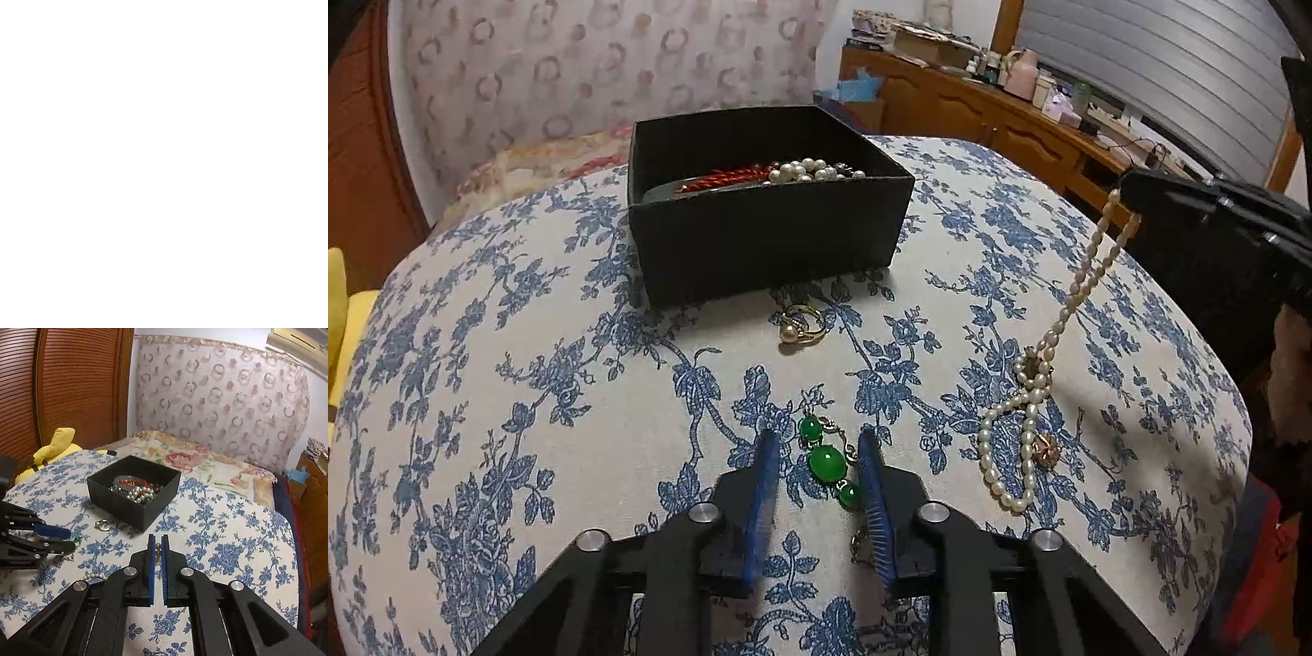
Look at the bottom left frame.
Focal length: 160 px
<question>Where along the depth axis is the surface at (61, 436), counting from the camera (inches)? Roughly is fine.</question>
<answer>About 23 in</answer>
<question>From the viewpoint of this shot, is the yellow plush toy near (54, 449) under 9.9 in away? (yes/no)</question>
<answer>No</answer>
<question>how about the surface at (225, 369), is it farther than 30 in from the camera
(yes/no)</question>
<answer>Yes</answer>
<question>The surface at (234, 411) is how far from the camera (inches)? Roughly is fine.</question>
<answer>About 65 in</answer>
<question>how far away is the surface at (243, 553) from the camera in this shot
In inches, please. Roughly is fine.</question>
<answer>About 9 in</answer>
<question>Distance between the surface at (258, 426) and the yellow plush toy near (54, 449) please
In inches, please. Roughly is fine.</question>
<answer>About 80 in</answer>
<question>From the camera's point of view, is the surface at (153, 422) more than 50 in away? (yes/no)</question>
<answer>Yes</answer>
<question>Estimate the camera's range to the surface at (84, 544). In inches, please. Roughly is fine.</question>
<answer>About 9 in</answer>
